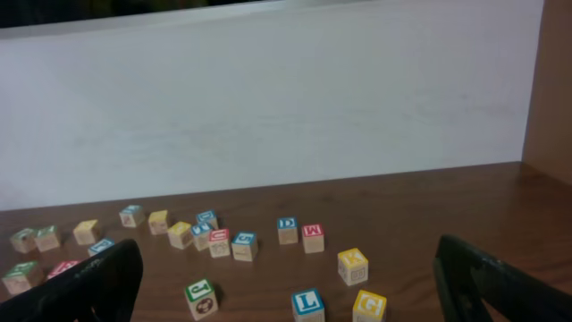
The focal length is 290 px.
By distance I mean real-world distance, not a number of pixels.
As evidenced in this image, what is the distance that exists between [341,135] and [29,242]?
2.046ft

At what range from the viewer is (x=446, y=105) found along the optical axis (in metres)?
0.621

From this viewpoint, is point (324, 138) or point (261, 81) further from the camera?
point (324, 138)

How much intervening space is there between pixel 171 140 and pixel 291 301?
1.425 ft

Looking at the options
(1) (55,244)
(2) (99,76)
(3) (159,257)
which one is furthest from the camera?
(2) (99,76)

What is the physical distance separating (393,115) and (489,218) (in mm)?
263

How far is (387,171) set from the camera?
670 mm

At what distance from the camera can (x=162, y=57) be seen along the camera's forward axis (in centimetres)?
56.4

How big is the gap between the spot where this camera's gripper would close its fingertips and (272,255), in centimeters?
36.8

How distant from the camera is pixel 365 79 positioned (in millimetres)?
594

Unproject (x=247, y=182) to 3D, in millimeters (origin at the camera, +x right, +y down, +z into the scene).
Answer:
(-82, 51, 664)

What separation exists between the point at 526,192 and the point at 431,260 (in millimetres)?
298

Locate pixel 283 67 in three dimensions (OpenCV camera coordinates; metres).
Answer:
(0.001, -0.183, 0.579)

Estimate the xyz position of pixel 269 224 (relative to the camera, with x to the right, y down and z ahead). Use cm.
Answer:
(-2.5, 11.6, 52.3)

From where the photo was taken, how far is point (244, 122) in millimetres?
615

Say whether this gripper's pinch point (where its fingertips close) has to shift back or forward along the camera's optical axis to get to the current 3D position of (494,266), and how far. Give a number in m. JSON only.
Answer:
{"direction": "back", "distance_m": 0.026}

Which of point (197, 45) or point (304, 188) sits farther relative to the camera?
point (304, 188)

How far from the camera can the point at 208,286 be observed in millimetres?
359

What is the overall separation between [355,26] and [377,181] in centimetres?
32.4

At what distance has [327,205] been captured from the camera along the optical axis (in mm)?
564

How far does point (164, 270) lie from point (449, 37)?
26.36 inches

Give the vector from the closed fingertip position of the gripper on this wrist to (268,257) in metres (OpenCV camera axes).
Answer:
(-0.022, 0.114, 0.347)

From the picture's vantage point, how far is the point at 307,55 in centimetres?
57.3

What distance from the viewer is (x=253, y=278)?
40.5cm

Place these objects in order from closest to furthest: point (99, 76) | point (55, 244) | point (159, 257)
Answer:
point (159, 257) → point (55, 244) → point (99, 76)

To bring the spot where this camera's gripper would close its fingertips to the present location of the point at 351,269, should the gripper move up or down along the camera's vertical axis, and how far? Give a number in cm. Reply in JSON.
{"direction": "down", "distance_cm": 10.5}

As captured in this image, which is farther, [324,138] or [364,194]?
[324,138]
